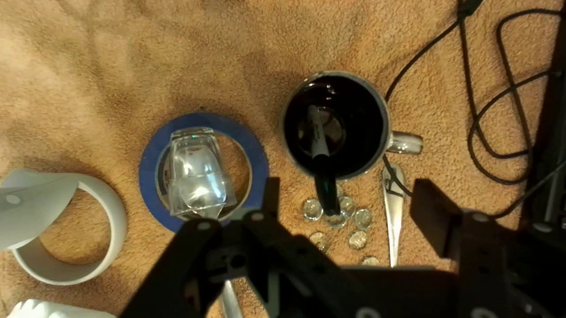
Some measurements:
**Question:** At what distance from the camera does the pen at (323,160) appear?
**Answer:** 0.207m

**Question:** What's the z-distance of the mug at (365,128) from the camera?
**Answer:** 0.245m

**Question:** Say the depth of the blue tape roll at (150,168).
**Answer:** 0.271m

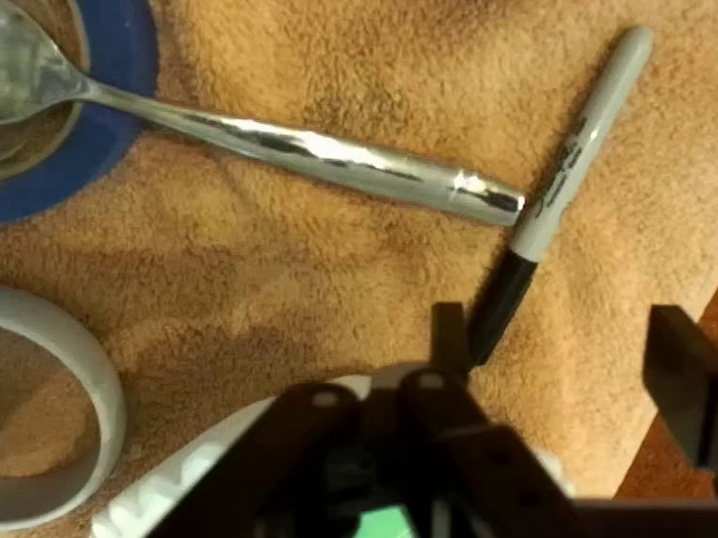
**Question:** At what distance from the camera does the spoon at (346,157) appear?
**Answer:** 0.226m

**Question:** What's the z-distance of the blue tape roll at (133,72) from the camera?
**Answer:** 0.214m

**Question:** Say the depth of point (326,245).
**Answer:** 0.250m

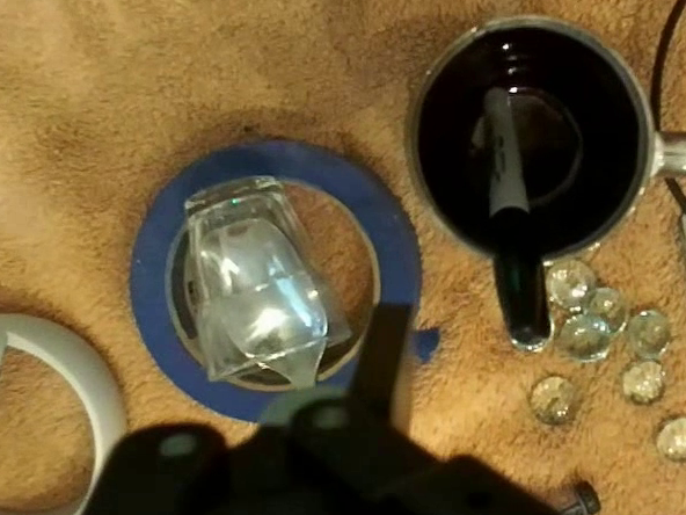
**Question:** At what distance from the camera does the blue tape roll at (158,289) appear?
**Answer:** 0.334m

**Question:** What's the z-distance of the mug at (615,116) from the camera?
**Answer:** 0.260m

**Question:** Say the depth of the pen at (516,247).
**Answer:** 0.233m

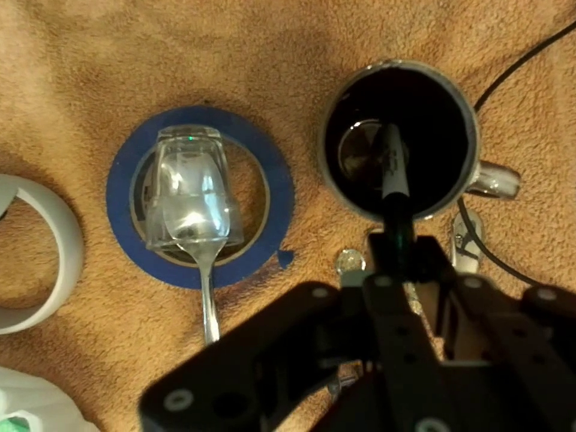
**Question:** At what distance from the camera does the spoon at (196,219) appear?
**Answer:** 0.232m

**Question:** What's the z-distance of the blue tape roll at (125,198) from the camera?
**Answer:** 0.263m

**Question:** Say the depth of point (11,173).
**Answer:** 0.291m

